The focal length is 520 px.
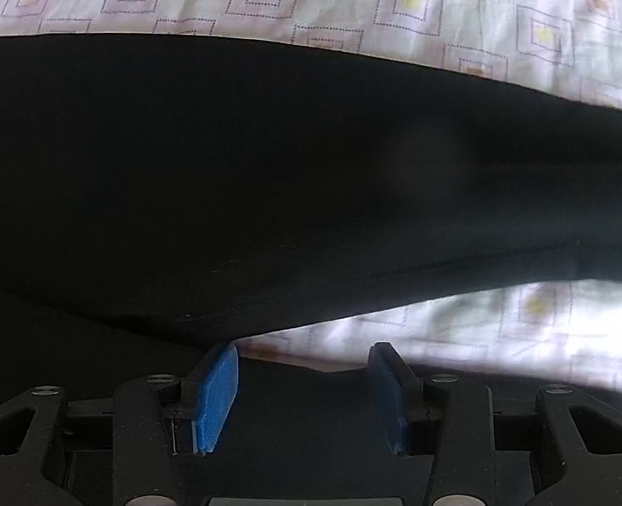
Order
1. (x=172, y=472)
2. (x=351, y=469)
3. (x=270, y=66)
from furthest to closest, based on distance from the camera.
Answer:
(x=270, y=66), (x=351, y=469), (x=172, y=472)

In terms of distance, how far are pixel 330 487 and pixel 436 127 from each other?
0.570 feet

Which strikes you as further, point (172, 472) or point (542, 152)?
point (542, 152)

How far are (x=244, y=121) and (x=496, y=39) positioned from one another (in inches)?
6.13

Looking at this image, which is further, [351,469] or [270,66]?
[270,66]

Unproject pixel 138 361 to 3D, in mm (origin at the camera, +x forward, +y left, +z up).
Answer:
(230, 80, -51)

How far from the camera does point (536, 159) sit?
0.23 m

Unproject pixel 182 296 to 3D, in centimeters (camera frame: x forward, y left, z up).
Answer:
(23.5, 5.9, -2.0)

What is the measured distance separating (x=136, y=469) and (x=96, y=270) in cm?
19.0

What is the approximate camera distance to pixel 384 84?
0.24 m

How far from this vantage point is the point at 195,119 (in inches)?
9.66

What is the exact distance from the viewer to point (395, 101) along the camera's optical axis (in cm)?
24.2

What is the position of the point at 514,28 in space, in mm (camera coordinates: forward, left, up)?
(272, -122, 132)

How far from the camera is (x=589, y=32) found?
0.890 feet

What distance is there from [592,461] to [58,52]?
30.1 cm

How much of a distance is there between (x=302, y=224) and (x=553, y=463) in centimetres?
17.2

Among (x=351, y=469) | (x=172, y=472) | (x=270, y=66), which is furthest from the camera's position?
(x=270, y=66)

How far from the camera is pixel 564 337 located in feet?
0.79

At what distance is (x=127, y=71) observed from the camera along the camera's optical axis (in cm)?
25.0

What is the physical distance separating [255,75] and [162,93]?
4.8 cm

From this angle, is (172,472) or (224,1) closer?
(172,472)

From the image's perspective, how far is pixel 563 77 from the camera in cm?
26.6

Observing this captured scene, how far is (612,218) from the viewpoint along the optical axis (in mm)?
225
